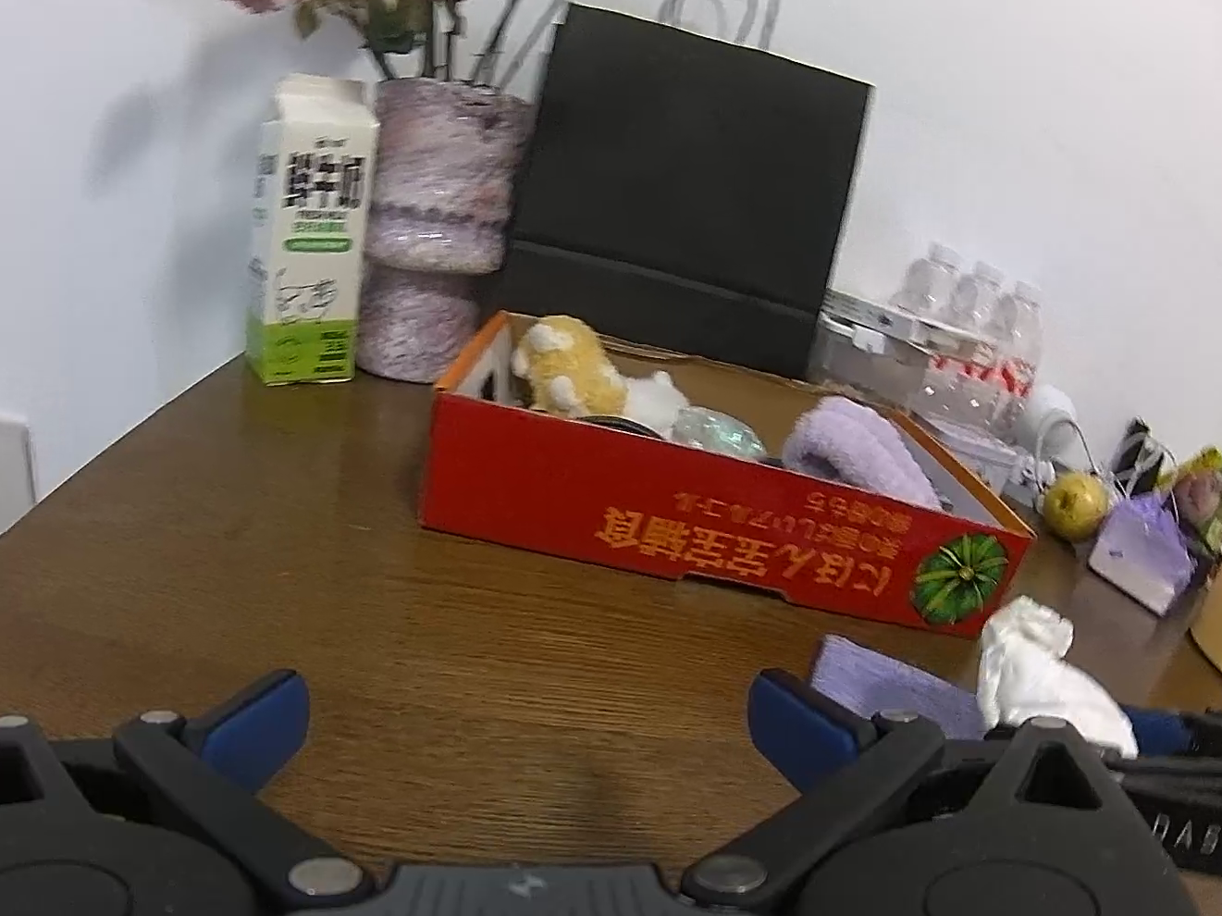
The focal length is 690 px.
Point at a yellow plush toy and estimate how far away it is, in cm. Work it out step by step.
Position in the image: (561, 357)
Edge pixels: (533, 397), (603, 351)
Apparent size = √((603 - 533)² + (397 - 351)²) = 84 px
Physical size ≈ 5.7 cm
Depth = focal length · physical size / apparent size = 690 · 5.7 / 84 = 46.8 cm
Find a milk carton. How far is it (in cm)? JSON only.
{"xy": [314, 174], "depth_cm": 42.1}
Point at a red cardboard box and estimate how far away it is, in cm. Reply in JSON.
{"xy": [510, 475], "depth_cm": 31.4}
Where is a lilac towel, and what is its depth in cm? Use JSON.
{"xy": [838, 441], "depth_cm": 33.3}
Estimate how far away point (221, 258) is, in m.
0.598
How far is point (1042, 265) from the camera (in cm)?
56.8
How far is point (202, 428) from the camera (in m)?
0.394
